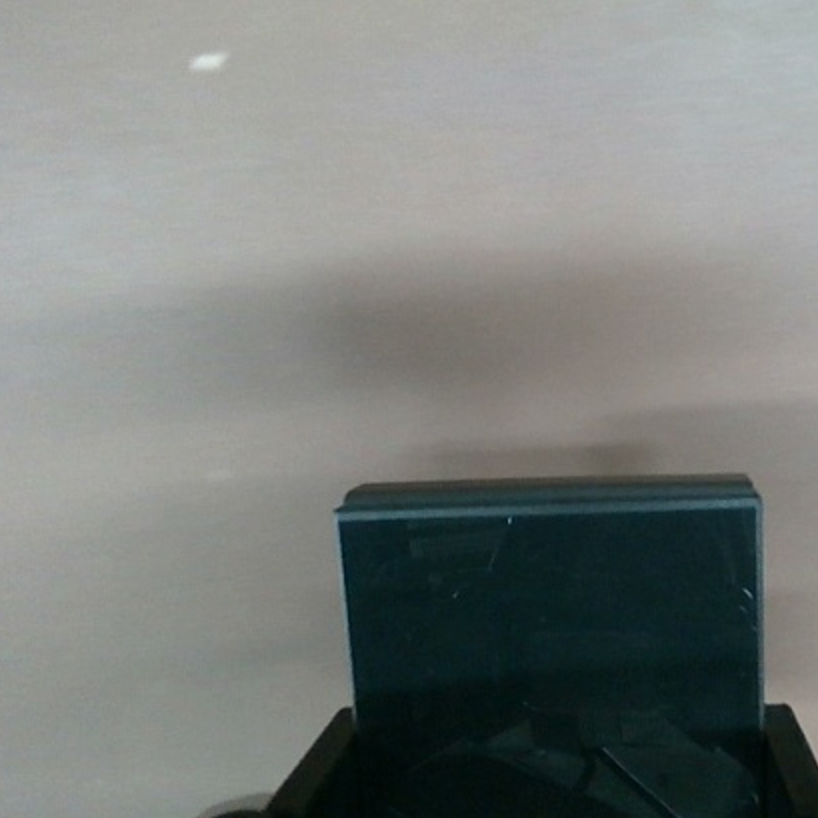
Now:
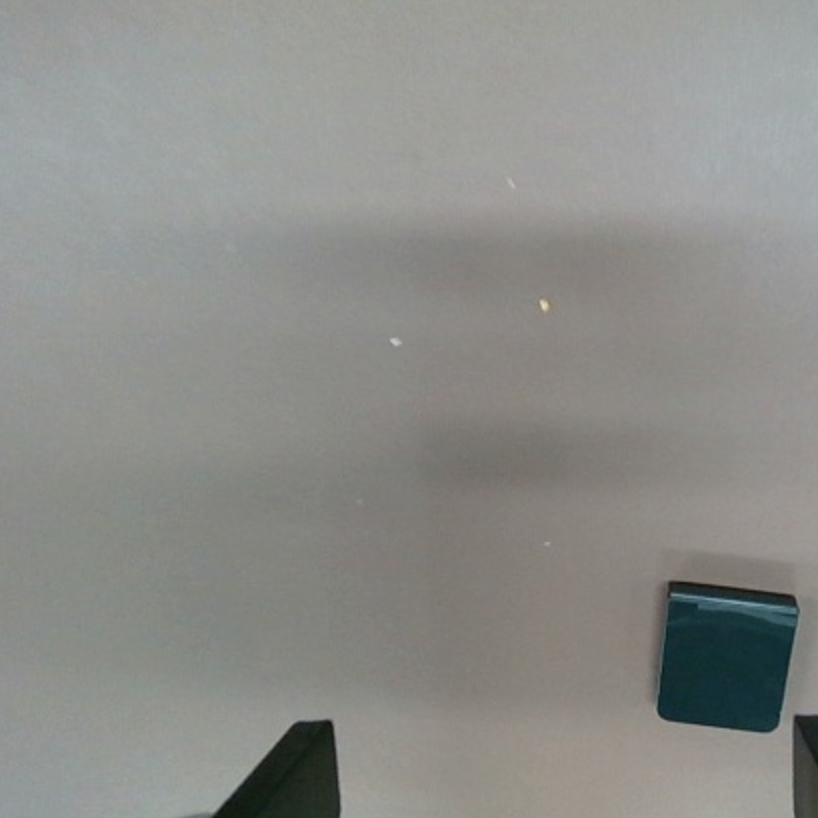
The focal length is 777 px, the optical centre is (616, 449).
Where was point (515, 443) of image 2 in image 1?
[516, 263]
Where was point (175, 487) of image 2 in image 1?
out of view
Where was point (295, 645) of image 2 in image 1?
[141, 810]
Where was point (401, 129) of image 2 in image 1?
out of view
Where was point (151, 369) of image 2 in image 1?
out of view
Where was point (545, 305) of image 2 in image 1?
out of view
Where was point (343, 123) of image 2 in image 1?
out of view
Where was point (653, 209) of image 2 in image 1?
out of view
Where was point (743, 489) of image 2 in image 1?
out of view
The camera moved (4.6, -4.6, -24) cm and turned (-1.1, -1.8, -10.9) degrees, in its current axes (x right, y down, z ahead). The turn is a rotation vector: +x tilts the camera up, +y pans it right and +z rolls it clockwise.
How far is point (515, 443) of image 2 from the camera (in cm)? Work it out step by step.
Same point in image 1: (516, 263)
Lens distortion: small
Corrected for the turn = (516, 263) rotated by (1.1, 1.8, 10.9) degrees = (579, 234)
Parallax in y = 234 − 443 = -209 px
Pixels from centre = 234 − 449 = -215 px
Depth = (focal length × move down − pixels from centre × move ahead) ÷ parallax = (777 × (-4.6) − (-215) × (-24)) ÷ (-209) = (-3574.2 − 5160) ÷ (-209) = -8734.2 ÷ (-209) = 41.8 cm
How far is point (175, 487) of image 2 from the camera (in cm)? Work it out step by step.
Same point in image 1: out of view, so can't triangulate
Estimated depth ≈ 45.0 cm
